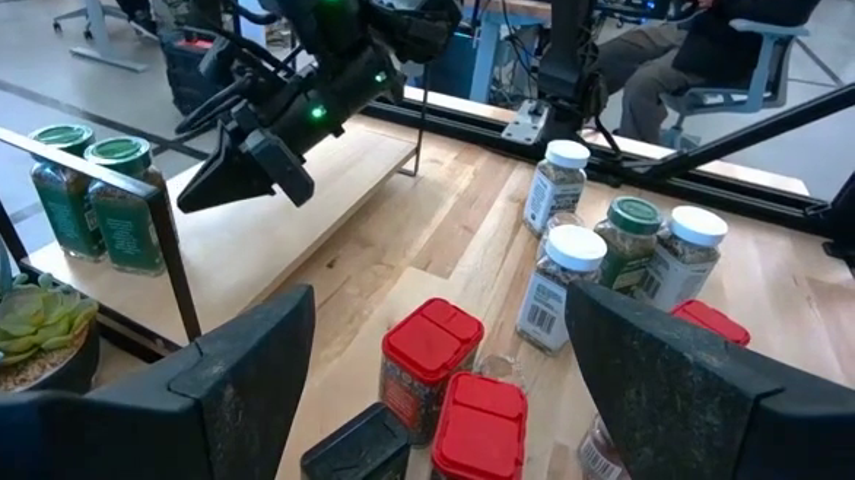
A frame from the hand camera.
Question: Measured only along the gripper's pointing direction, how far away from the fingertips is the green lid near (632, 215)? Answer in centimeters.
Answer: 29.8

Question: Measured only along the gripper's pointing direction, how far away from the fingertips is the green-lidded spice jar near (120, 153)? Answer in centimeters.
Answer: 24.0

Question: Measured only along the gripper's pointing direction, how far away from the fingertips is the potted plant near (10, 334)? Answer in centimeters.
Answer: 15.2

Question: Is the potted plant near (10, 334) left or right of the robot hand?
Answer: left

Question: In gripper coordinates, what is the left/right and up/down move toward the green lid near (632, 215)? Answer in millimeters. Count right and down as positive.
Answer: (203, 82)

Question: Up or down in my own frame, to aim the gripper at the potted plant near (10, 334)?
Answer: down

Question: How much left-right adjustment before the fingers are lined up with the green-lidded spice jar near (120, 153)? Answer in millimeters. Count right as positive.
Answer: -208

